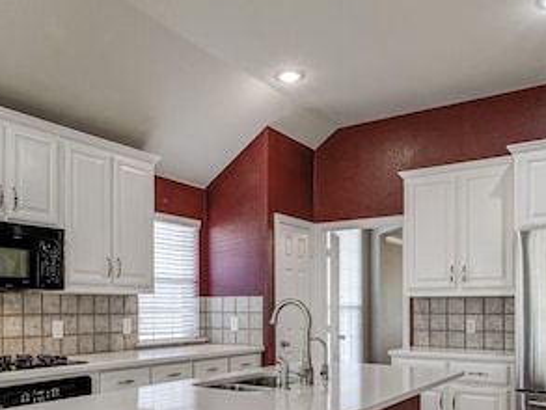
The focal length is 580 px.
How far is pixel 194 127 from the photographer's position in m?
4.61

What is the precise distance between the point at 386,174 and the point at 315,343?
174cm

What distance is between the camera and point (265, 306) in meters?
4.83

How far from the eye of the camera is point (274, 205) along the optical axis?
499cm

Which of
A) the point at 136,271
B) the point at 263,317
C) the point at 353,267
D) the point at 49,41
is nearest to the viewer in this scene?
the point at 49,41

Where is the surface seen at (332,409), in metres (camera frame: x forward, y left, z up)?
(1.98, -0.21, -0.72)

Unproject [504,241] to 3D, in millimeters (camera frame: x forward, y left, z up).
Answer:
(4263, -1648, -277)

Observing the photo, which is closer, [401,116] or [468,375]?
[468,375]

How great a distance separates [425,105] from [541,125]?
0.88 metres

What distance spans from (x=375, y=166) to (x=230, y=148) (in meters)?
1.29

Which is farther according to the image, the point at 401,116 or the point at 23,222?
the point at 401,116

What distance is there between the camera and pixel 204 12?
3438 millimetres

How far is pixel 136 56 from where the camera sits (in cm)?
374

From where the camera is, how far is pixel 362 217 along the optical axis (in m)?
5.24

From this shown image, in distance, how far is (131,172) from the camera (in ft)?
13.6

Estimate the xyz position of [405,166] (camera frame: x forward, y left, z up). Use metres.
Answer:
(5.05, -1.11, 0.30)

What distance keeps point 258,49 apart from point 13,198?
1.80 meters

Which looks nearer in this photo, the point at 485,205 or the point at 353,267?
the point at 485,205

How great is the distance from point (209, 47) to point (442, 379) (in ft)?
8.18

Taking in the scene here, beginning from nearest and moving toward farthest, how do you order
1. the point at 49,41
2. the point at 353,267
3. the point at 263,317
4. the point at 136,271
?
the point at 49,41 < the point at 136,271 < the point at 263,317 < the point at 353,267

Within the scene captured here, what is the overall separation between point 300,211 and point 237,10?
2.28m

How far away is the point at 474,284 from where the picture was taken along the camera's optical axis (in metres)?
4.33

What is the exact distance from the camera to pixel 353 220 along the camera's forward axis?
5.29 meters
